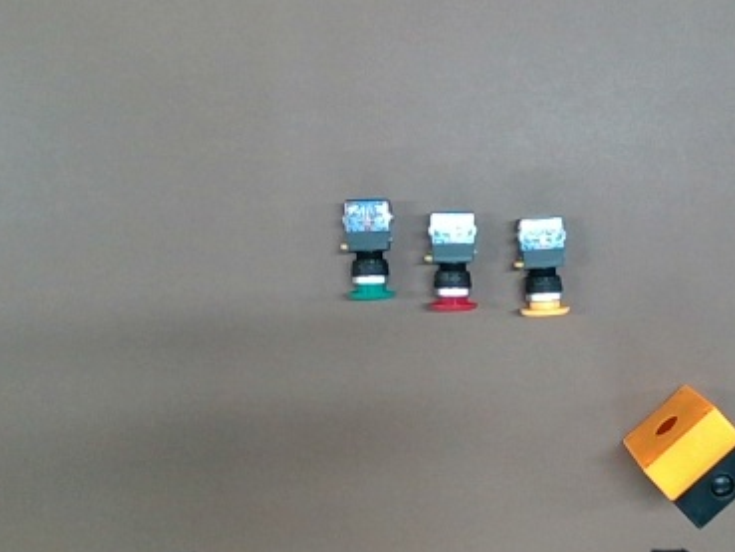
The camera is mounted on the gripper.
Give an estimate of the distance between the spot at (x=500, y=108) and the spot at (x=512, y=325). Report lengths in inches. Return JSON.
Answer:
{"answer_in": 6.9}
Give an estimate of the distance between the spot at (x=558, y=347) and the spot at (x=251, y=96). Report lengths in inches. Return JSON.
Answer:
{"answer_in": 12.5}
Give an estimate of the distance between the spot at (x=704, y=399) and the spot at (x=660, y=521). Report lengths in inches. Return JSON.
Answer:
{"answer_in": 5.2}
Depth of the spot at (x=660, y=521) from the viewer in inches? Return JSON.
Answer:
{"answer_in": 24.7}
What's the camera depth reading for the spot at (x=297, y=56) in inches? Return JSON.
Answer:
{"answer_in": 24.3}
